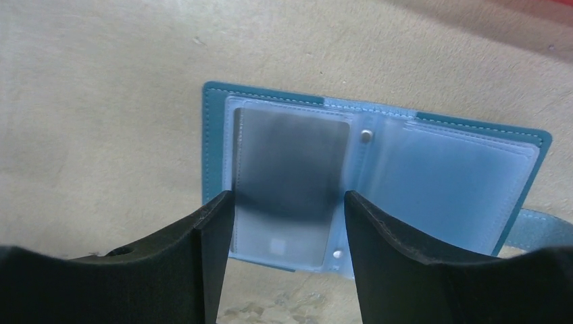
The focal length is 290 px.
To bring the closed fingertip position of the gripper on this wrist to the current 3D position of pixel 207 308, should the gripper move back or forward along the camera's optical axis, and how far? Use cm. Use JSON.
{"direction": "back", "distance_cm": 4.9}

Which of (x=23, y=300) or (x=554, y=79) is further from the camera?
(x=554, y=79)

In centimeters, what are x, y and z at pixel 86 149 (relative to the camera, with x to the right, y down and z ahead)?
(-11.5, -1.0, 16.2)

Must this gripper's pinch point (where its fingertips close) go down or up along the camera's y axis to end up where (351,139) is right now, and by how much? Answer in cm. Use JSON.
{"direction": "up", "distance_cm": 2.9}

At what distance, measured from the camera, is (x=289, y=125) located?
14.3 cm

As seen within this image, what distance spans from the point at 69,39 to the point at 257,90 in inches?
3.67

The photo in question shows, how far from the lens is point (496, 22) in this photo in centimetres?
11.9

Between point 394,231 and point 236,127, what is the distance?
9.0cm

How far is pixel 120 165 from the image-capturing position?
0.538ft

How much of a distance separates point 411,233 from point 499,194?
0.293ft

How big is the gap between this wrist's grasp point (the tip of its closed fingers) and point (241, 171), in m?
0.029

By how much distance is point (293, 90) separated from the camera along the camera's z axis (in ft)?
0.454

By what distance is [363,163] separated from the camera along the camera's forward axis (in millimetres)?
148

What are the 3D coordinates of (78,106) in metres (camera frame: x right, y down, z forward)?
(-0.112, -0.032, 0.152)

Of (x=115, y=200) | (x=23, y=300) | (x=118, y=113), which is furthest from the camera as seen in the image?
(x=115, y=200)

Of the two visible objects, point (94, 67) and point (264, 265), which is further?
point (264, 265)

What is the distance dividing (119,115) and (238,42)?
75 mm

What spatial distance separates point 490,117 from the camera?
5.30 inches

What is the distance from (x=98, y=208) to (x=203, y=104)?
100 mm

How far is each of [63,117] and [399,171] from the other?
7.07 inches

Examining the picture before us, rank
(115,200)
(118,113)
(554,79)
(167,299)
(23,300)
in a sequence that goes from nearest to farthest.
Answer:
(23,300)
(167,299)
(554,79)
(118,113)
(115,200)

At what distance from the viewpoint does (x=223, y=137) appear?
0.150 meters

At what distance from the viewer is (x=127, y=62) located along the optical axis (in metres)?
0.140

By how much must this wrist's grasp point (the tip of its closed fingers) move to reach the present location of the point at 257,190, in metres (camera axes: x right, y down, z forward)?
(-0.017, -0.002, 0.010)

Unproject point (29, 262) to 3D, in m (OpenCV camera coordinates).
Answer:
(-0.033, 0.012, 0.037)

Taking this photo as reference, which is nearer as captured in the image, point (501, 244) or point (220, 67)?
point (220, 67)

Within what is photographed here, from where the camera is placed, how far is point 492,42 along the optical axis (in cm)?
12.2
